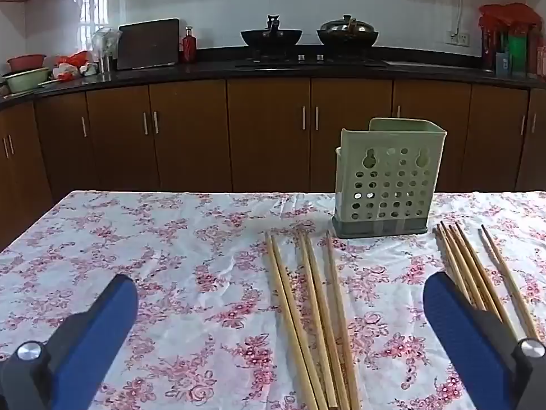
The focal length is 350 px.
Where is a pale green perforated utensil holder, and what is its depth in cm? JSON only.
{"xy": [389, 164], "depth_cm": 39.4}
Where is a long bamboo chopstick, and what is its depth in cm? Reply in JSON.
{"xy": [298, 344], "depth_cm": 26.6}
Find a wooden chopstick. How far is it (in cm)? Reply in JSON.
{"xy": [333, 268], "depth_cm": 36.5}
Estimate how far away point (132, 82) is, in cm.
147.5
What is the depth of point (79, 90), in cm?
148.3
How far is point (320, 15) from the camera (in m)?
1.843
